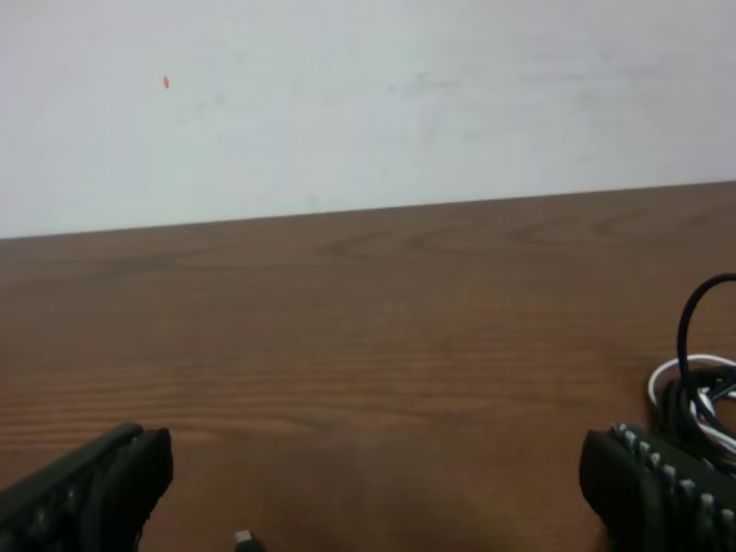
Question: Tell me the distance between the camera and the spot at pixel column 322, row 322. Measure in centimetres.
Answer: I'd say 41.7 cm.

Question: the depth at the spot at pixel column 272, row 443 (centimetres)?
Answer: Roughly 31.0 cm from the viewpoint.

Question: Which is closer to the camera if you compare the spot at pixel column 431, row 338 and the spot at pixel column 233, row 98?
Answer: Looks like the spot at pixel column 431, row 338.

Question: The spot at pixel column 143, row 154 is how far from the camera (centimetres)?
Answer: I'd say 56.4 cm.

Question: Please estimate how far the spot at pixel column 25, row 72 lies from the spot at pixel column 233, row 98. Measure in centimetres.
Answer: Around 21.3 cm, point to point.

